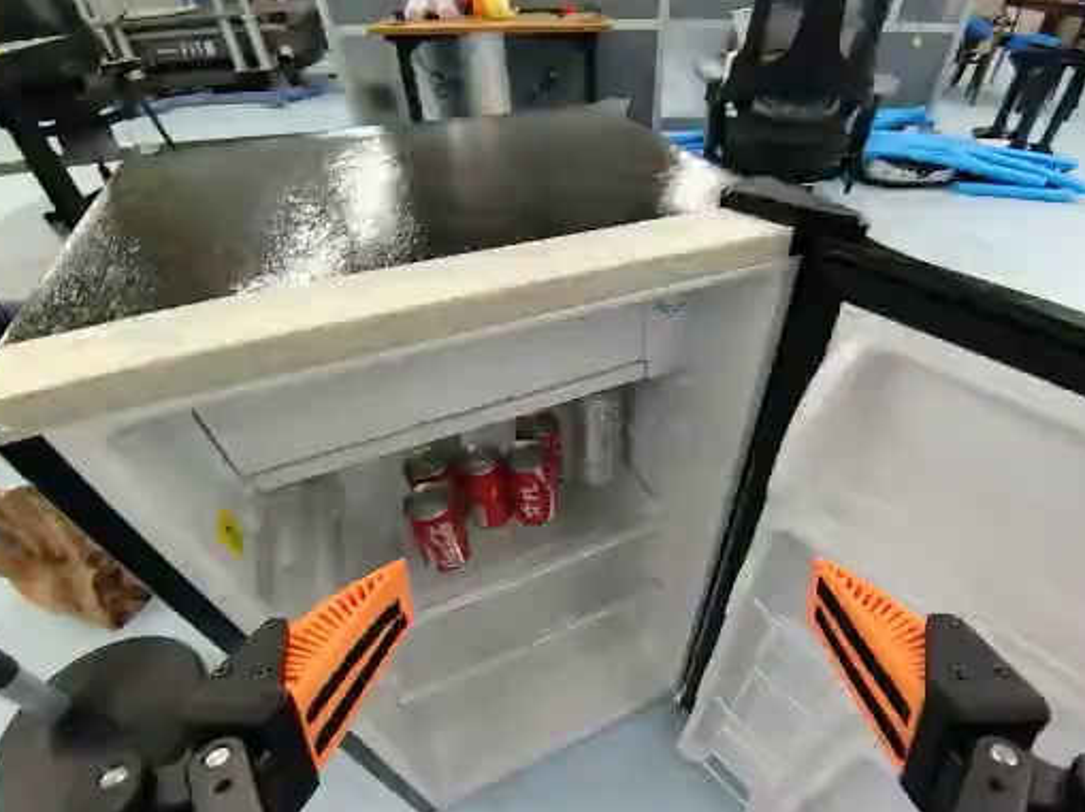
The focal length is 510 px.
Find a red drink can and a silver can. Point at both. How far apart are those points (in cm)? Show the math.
Red drink can: pixel (487, 489), depth ≈ 60.1 cm
Silver can: pixel (600, 410), depth ≈ 61.3 cm
Difference in the image plane ≈ 16.3 cm
Depth difference = 61.3 - 60.1 = 1.2 cm
Distance = √(difference in the image plane² + depth difference²) = √(16.3² + 1.2²) = 16.3 cm
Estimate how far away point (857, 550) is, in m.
0.370
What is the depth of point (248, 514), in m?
0.384
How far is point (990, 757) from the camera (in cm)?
10.3
